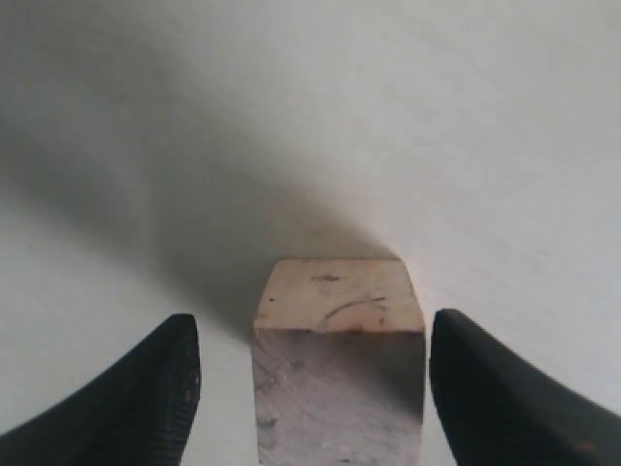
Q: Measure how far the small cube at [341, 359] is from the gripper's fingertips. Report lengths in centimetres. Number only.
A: 1.4
